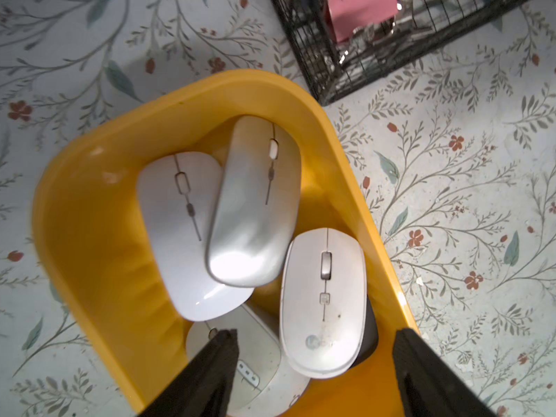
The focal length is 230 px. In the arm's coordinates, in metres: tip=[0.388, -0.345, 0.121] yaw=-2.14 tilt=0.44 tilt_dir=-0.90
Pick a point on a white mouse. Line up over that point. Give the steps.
White mouse: at (323, 299)
Going straight down, the gripper lands at: (297, 285)
Offset right in the image ~ 0.017 m
Offset up in the image ~ -0.007 m
Image right, in the arm's axes = (cos(yaw), sin(yaw)) = (cos(-2.14), sin(-2.14)) = (-0.539, -0.842)
Image up, in the arm's axes = (-sin(yaw), cos(yaw)) = (0.842, -0.539)
Move = offset right * image right + offset up * image up = 0.017 * (-0.539, -0.842) + (-0.007) * (0.842, -0.539) = (-0.015, -0.011) m
Goal = tip + move = (0.388, -0.345) + (-0.015, -0.011) = (0.373, -0.356) m
Length of the move = sqrt((-0.015)**2 + (-0.011)**2) = 0.019 m
Lined up to begin with (within 0.02 m)? 0.019 < 0.02, so yes
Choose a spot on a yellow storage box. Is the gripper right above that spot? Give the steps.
Yellow storage box: at (86, 223)
Going straight down, the gripper lands at: (297, 285)
Offset right in the image ~ -0.127 m
Offset up in the image ~ 0.040 m
Image right, in the arm's axes = (cos(yaw), sin(yaw)) = (cos(-2.14), sin(-2.14)) = (-0.539, -0.842)
Image up, in the arm's axes = (-sin(yaw), cos(yaw)) = (0.842, -0.539)
Move = offset right * image right + offset up * image up = -0.127 * (-0.539, -0.842) + 0.040 * (0.842, -0.539) = (0.102, 0.085) m
Goal = tip + move = (0.388, -0.345) + (0.102, 0.085) = (0.490, -0.260) m
Length of the move = sqrt(0.102**2 + 0.085**2) = 0.133 m
Lined up (within 0.02 m)? 0.133 >= 0.02, so no
